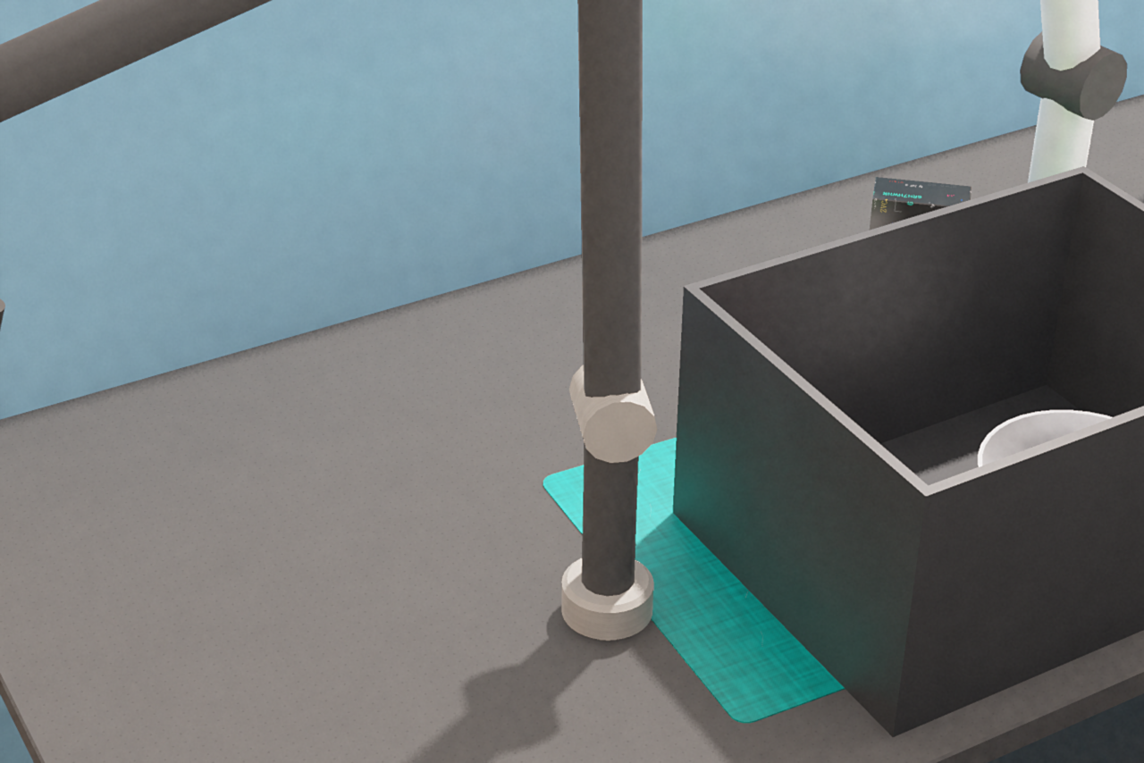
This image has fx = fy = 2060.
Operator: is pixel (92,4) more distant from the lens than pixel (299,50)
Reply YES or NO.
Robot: NO.
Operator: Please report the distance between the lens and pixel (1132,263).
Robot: 5.6 feet.
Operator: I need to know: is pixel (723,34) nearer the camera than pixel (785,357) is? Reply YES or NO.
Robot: NO.
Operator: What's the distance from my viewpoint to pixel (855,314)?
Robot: 5.5 feet.
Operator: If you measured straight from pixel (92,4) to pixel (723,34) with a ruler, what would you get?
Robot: 3.0 feet.
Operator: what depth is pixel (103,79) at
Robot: 5.5 feet.
